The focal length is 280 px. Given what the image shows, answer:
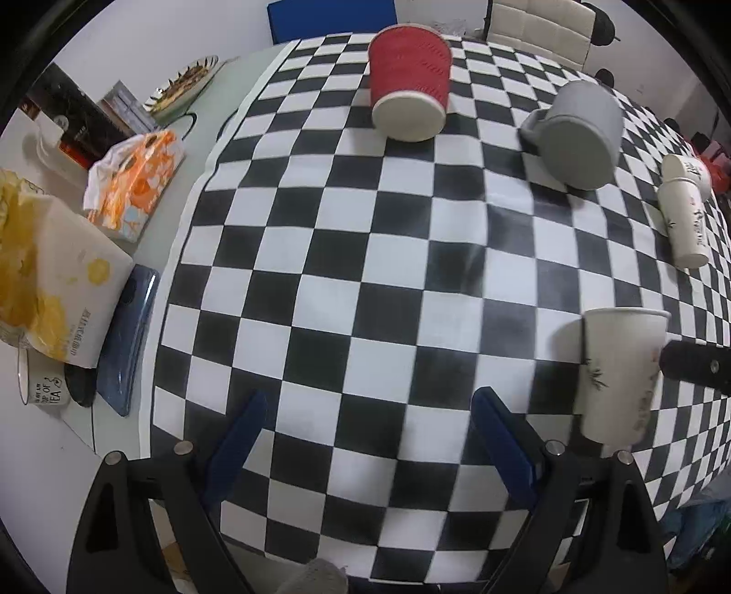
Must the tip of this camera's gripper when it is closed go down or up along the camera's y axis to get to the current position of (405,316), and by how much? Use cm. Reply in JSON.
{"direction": "up", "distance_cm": 3.1}

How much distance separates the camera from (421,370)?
0.599ft

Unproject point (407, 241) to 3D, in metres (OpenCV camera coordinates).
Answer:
(0.030, -0.051, 0.203)

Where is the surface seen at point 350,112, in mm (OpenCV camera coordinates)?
(-17, -207, 241)

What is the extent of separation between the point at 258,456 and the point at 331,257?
0.531ft

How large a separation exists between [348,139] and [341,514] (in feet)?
1.042

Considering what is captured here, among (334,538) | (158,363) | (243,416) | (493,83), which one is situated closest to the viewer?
(243,416)

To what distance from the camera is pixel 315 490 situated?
17.1 cm

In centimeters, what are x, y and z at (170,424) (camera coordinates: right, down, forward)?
(-17.6, 10.2, 19.1)

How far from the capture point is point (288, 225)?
0.216m

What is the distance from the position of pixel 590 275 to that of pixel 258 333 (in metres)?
0.275

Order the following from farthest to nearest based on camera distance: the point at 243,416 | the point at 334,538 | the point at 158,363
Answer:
the point at 158,363 → the point at 334,538 → the point at 243,416

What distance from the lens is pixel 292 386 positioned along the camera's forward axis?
189mm

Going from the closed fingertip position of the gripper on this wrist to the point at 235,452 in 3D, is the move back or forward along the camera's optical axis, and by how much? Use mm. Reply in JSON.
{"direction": "back", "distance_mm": 49}

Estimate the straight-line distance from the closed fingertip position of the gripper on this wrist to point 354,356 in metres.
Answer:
0.059

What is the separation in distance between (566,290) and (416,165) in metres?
0.163

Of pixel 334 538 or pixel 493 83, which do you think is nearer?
pixel 334 538

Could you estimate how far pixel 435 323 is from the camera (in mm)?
188

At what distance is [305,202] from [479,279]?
15.2 centimetres

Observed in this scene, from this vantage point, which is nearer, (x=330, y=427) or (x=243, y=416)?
(x=243, y=416)

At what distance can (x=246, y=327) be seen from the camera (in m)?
0.202

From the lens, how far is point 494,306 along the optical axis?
0.186 meters

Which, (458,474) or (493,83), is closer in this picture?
(458,474)

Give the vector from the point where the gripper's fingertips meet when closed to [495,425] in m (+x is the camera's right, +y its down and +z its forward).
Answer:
(0.048, 0.008, -0.040)

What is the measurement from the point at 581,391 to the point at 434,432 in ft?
0.403

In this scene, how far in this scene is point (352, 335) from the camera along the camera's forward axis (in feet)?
0.631

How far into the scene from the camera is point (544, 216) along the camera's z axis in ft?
0.645
